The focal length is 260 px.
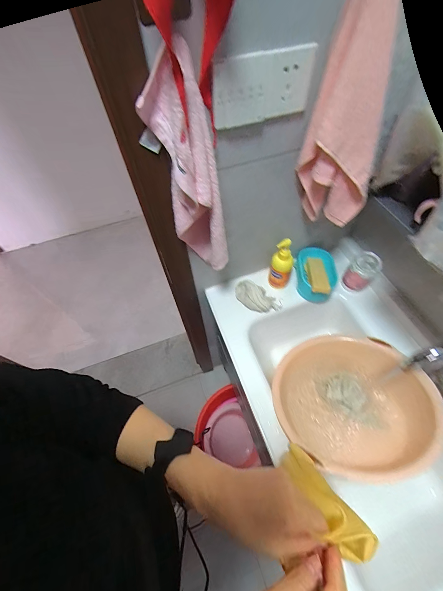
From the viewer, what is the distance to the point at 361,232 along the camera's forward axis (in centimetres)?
79.2

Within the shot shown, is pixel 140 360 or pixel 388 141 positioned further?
pixel 140 360

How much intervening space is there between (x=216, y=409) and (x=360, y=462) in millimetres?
755

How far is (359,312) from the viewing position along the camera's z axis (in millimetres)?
837

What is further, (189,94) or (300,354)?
(300,354)

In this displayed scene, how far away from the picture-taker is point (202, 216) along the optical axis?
51.2 centimetres

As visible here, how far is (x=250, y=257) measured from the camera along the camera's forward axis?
802mm

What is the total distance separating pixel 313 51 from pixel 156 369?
58.31 inches

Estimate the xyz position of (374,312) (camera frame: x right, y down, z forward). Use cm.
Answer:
(47.7, 5.2, 81.8)

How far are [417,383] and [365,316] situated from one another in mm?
268

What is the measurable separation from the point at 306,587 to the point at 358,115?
60.6cm

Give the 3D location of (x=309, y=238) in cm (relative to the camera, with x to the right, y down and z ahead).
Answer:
(27.4, -17.8, 81.5)

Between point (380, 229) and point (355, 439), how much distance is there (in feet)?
1.881

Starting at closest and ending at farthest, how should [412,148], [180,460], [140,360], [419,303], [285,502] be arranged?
[285,502] < [180,460] < [412,148] < [419,303] < [140,360]

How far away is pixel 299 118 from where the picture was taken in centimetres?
47.0

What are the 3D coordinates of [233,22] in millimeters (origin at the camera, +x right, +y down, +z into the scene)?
(15, -325, 312)

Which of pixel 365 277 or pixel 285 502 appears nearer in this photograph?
pixel 285 502

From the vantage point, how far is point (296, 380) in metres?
0.757

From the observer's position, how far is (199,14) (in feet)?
1.100

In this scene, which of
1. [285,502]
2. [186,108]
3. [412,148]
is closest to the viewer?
[285,502]

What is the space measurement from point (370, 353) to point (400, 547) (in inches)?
16.23

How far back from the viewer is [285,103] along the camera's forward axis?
1.420 ft

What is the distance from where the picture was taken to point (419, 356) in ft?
1.619
